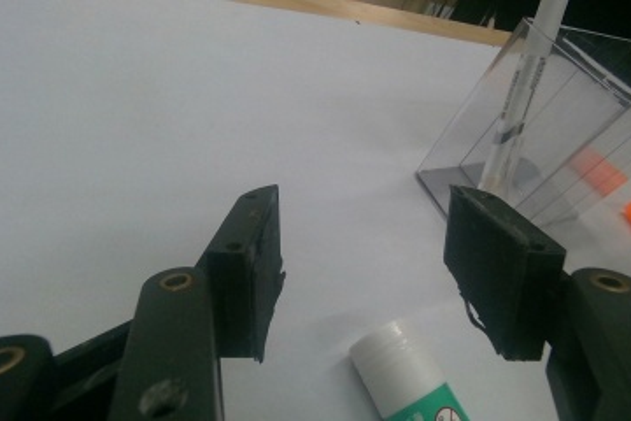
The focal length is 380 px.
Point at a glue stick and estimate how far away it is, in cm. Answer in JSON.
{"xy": [398, 371], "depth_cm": 12.8}
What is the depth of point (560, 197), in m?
0.208
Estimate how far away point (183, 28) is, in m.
0.259
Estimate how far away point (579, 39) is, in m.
0.202
